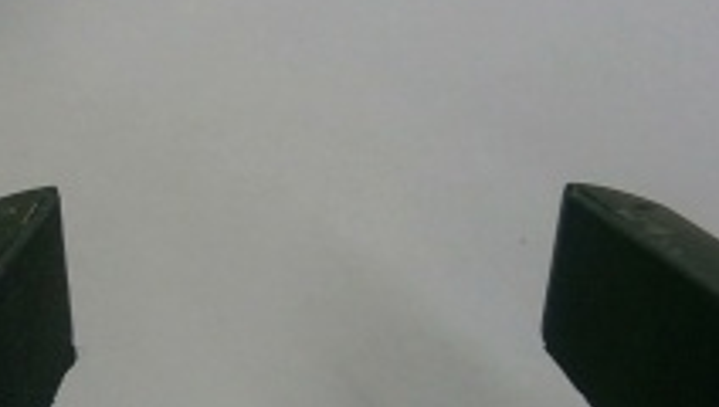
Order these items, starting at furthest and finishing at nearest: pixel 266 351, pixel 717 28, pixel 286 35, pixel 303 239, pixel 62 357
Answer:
pixel 286 35
pixel 717 28
pixel 303 239
pixel 266 351
pixel 62 357

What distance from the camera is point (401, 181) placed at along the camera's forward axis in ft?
0.680

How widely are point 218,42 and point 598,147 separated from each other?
13.5 cm

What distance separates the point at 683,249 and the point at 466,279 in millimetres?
95

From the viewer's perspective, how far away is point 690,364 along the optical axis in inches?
3.26

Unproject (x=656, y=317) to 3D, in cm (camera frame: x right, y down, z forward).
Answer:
(3.3, 1.3, 8.8)

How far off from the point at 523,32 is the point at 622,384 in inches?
6.40

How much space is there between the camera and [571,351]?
0.106 metres

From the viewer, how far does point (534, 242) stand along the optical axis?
0.187m

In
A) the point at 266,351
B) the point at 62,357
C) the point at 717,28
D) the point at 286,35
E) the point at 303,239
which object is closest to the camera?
the point at 62,357

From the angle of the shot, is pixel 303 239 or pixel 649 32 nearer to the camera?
pixel 303 239

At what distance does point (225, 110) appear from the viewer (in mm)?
240

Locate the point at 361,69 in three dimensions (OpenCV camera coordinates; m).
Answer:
(0.000, -0.042, 0.240)

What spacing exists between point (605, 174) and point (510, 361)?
0.193 feet

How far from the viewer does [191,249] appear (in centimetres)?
20.4

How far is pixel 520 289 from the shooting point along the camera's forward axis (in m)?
0.179

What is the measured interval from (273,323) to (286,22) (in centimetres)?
12.4

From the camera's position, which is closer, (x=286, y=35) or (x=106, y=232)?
(x=106, y=232)

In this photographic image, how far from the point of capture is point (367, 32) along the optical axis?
253 mm

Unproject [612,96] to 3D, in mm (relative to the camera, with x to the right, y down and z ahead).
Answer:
(68, -29, 214)

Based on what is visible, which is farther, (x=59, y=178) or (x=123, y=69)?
(x=123, y=69)

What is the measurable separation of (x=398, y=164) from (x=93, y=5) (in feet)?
0.538

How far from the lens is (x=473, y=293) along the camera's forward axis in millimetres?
180
